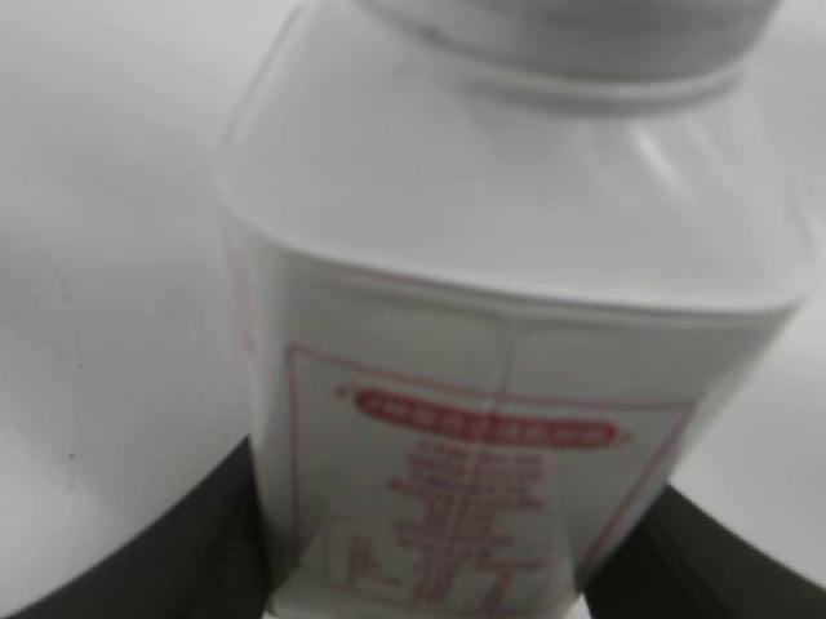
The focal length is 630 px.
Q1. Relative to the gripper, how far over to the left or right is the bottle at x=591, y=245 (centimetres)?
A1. 4.8 centimetres to the right, more or less.

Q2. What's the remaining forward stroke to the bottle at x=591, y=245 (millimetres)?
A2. Estimated 76 millimetres.

